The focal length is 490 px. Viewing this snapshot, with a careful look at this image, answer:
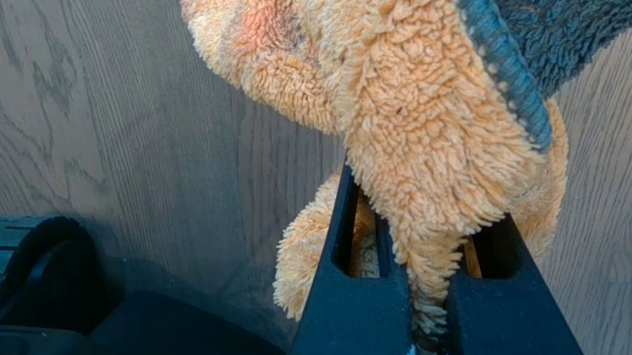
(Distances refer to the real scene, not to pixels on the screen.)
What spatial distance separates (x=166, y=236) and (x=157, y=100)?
0.148 metres

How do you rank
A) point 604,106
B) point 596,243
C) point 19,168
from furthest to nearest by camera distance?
point 19,168 → point 596,243 → point 604,106

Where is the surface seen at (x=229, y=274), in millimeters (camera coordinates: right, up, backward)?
(-89, -101, -526)

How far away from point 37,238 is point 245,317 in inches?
8.54

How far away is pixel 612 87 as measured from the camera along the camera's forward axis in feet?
1.180

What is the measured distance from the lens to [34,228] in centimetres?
45.0

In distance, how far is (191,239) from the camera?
0.511m

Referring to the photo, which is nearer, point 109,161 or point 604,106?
point 604,106

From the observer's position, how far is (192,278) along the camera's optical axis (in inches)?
21.11

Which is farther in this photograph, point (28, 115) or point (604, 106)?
point (28, 115)

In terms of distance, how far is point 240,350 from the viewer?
0.524 meters

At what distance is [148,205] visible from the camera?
0.498m

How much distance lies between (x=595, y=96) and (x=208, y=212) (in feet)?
1.208

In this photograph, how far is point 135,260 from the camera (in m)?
0.535

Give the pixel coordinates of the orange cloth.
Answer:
[399, 45]

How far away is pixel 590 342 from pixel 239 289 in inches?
14.78

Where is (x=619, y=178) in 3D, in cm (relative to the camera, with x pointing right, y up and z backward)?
(26.4, -0.2, -39.4)

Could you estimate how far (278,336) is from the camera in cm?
55.7
